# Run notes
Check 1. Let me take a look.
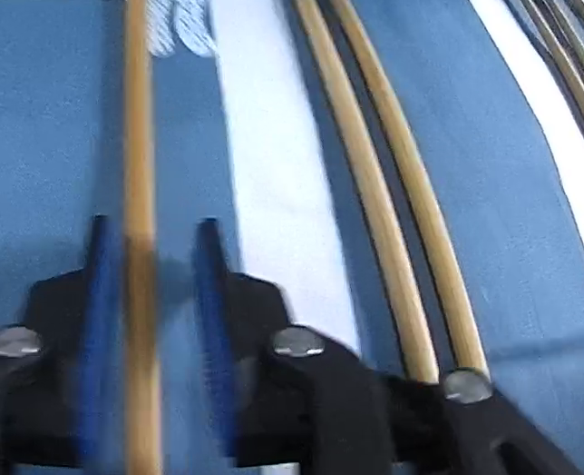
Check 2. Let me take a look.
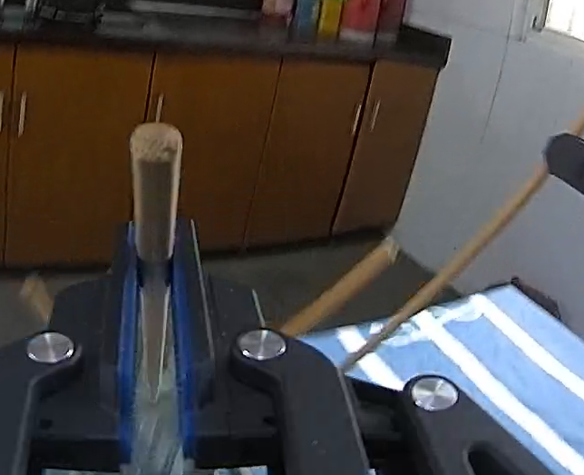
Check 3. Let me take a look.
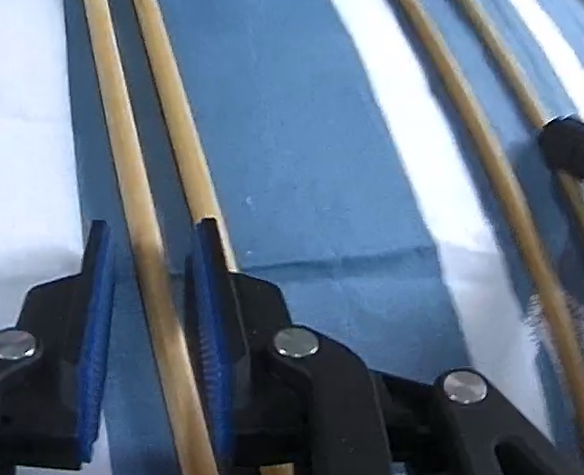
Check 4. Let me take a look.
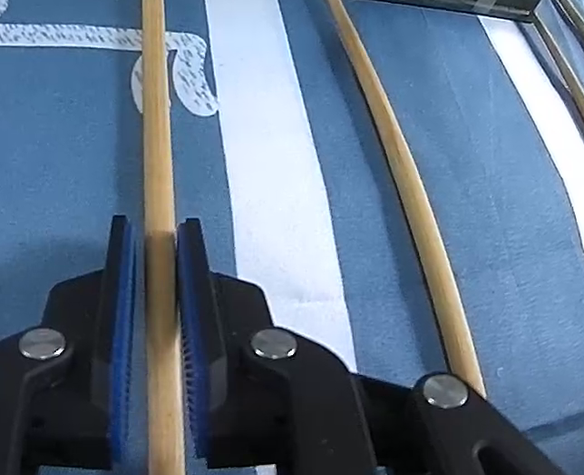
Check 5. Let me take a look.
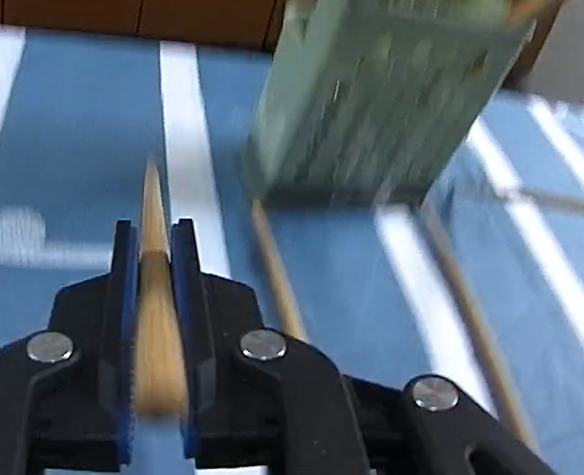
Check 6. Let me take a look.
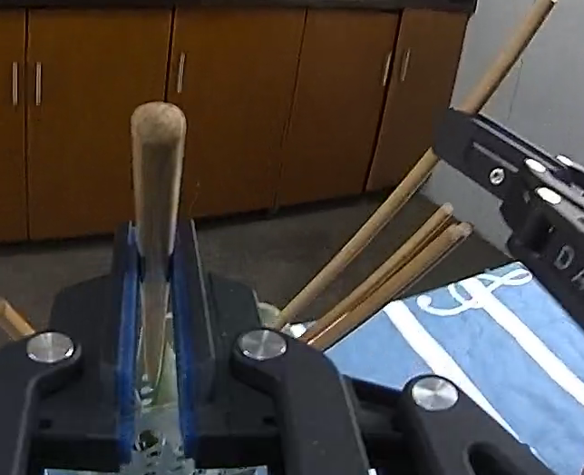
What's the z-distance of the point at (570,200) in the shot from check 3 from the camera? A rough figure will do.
21 centimeters

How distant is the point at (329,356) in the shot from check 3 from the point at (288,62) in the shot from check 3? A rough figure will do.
12 centimeters

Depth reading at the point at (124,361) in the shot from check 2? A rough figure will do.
8 centimeters

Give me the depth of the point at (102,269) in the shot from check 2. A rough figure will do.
170 centimeters

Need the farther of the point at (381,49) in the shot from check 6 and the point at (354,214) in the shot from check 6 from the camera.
The point at (354,214) in the shot from check 6

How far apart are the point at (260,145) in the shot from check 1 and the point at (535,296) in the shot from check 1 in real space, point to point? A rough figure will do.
10 centimeters

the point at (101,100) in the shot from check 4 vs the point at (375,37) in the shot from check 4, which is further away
The point at (375,37) in the shot from check 4

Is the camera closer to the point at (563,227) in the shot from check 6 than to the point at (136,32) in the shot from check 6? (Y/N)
Y

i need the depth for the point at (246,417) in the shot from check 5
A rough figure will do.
8 centimeters

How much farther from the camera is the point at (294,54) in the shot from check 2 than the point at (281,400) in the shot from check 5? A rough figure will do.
157 centimeters

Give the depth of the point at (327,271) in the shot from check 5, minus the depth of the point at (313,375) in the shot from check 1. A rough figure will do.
24 centimeters

